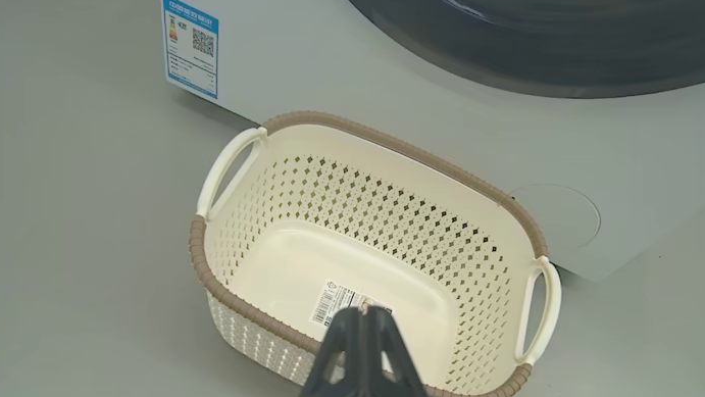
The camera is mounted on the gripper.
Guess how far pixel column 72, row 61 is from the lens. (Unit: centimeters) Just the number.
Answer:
66.2
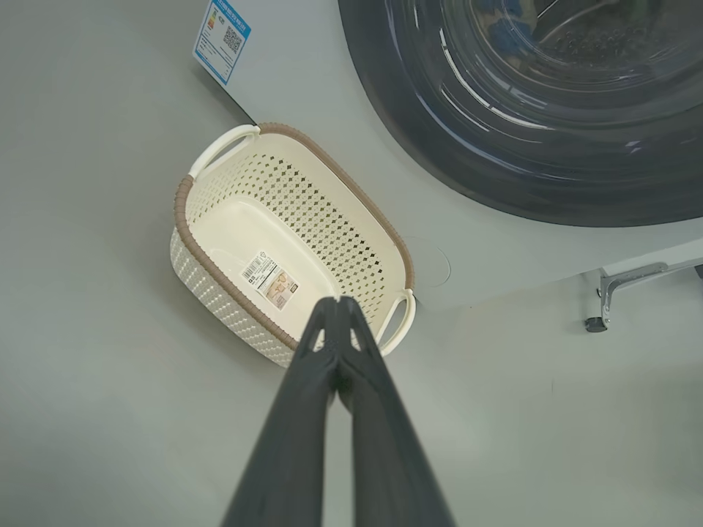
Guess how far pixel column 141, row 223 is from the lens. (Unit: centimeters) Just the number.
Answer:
44.1
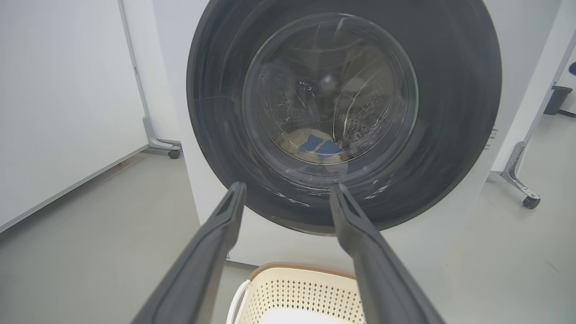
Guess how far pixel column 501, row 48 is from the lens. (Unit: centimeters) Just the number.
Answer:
28.1
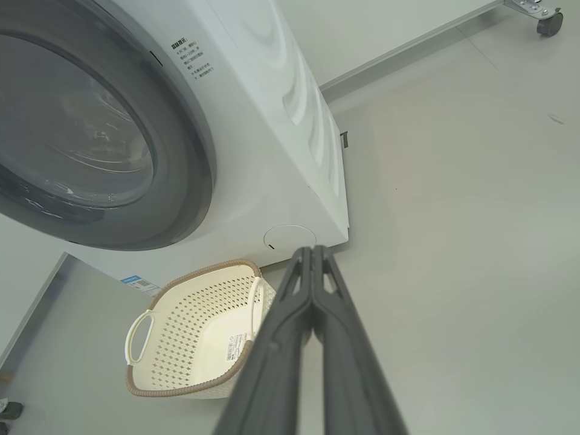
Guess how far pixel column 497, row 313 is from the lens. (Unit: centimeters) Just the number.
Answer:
41.0
